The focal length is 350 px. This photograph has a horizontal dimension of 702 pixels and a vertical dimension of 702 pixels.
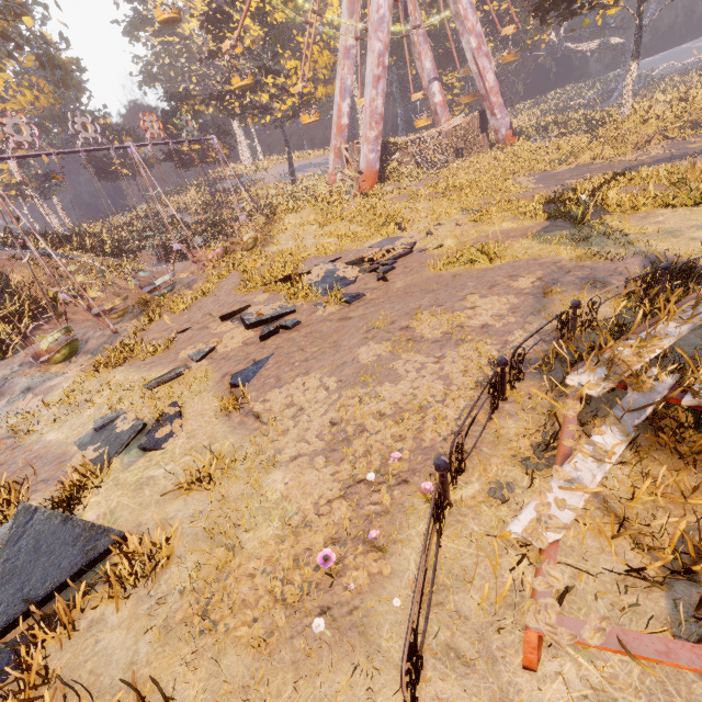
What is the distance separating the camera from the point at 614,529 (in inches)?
133

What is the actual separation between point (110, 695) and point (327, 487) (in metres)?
2.65

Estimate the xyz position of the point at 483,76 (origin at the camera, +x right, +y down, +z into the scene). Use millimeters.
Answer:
(11085, -23044, 29438)

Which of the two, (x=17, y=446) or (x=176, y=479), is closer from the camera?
(x=176, y=479)

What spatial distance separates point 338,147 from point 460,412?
113ft

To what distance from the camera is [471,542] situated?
3566 millimetres

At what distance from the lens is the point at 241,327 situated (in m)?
10.7

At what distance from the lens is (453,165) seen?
103 ft

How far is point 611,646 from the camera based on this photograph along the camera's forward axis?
2.19 metres

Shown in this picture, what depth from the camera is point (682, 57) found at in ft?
237

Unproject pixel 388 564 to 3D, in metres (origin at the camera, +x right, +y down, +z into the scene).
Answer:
(0.38, 2.13, 3.50)

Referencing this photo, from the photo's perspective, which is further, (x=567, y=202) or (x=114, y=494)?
(x=567, y=202)

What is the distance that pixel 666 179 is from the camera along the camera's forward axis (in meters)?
12.4

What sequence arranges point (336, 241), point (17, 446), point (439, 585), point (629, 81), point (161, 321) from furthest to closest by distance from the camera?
point (629, 81) → point (336, 241) → point (161, 321) → point (17, 446) → point (439, 585)

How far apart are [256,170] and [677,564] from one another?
68.6 meters

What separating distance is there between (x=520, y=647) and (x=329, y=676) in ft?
5.14

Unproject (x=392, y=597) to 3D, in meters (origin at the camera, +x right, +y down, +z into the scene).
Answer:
(0.39, 2.32, 3.31)

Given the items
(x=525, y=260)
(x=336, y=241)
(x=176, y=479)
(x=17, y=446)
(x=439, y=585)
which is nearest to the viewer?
(x=439, y=585)

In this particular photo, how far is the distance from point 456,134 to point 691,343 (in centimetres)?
3406

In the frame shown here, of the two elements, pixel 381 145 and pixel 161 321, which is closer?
pixel 161 321

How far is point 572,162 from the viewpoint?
77.6 ft

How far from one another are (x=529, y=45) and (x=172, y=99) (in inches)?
1899

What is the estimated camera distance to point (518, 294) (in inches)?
312
